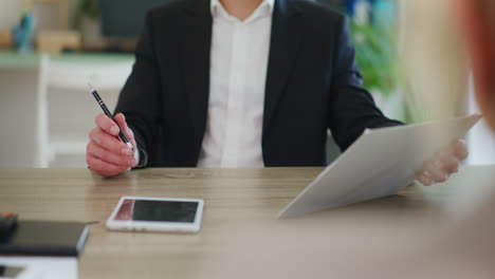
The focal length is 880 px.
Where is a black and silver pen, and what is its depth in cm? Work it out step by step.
Pixel: (110, 116)
Opposite edges: (88, 84), (132, 151)
Span in pixels = sqrt((132 - 88)**2 + (151 - 84)**2) = 80 px
True span ~ 15.3 cm
Distance from the camera = focal length * true span / span in pixels = 880 * 15.3 / 80 = 168.3 cm
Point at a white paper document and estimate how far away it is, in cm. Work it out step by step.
Pixel: (378, 164)
Opposite edges: (280, 215), (479, 115)
Span in pixels = sqrt((479 - 280)**2 + (215 - 115)**2) = 223 px
True span ~ 33.0 cm
Distance from the camera = focal length * true span / span in pixels = 880 * 33.0 / 223 = 130.2 cm
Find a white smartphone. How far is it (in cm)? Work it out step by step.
Pixel: (157, 215)
Opposite edges: (110, 216), (202, 214)
Span in pixels = sqrt((202 - 110)**2 + (216 - 214)**2) = 92 px
True span ~ 14.1 cm
Distance from the camera = focal length * true span / span in pixels = 880 * 14.1 / 92 = 134.9 cm
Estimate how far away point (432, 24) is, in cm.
79.1
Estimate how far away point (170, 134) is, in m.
2.140
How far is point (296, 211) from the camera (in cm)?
133.8
